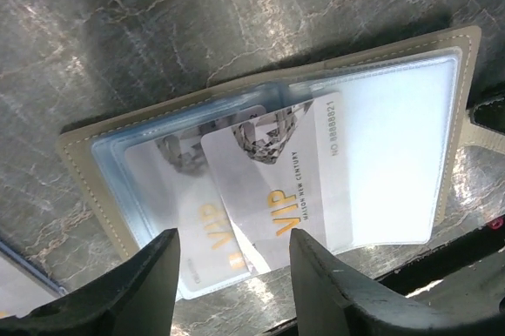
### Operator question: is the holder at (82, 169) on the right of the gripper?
no

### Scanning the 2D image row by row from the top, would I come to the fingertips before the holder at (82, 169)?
no

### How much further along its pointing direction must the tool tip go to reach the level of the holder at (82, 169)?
20 mm

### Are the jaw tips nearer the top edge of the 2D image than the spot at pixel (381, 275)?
yes

